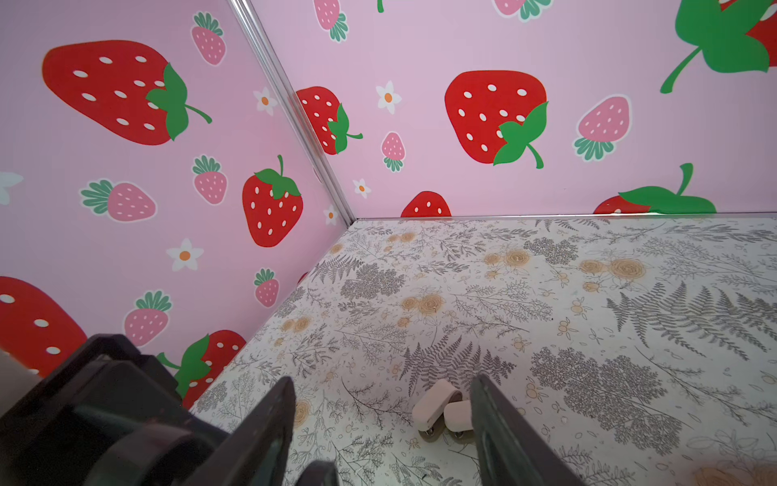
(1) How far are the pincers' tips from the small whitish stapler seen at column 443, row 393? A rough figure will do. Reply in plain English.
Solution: 0.27 metres, roughly.
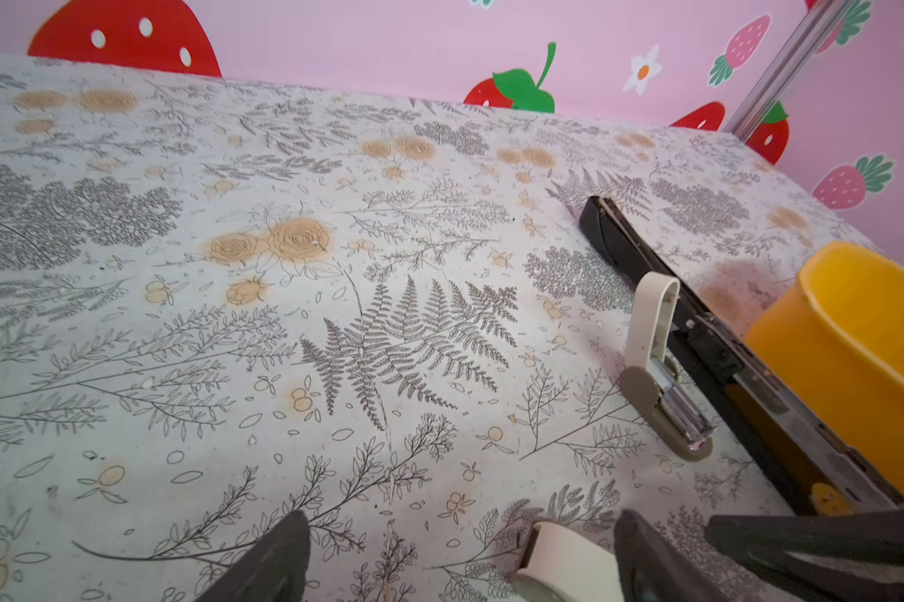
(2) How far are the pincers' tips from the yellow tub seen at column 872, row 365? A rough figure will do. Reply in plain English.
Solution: 0.27 metres, roughly.
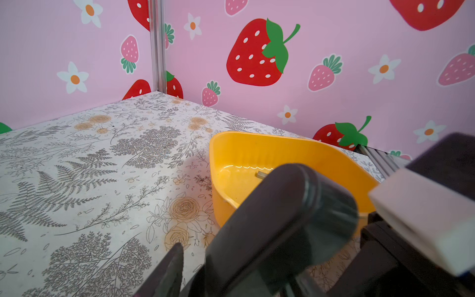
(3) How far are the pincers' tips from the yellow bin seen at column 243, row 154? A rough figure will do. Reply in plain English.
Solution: 0.22 metres, roughly.
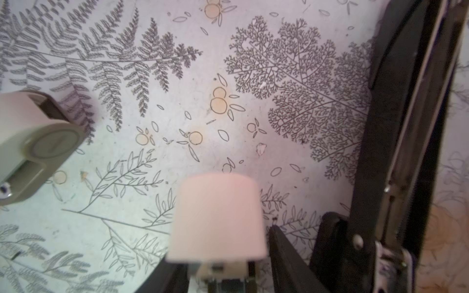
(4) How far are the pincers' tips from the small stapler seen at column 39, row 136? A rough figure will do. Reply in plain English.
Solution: 0.11 metres, roughly.
